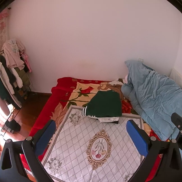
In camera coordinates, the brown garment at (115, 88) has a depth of 1369 millimetres.
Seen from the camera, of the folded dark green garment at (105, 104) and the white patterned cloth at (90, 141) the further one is the folded dark green garment.
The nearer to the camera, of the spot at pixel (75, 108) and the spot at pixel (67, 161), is the spot at pixel (67, 161).
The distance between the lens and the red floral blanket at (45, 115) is 942 millimetres.
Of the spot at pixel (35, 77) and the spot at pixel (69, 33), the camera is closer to the spot at pixel (69, 33).
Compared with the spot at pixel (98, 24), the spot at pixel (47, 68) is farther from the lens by 521 millimetres.
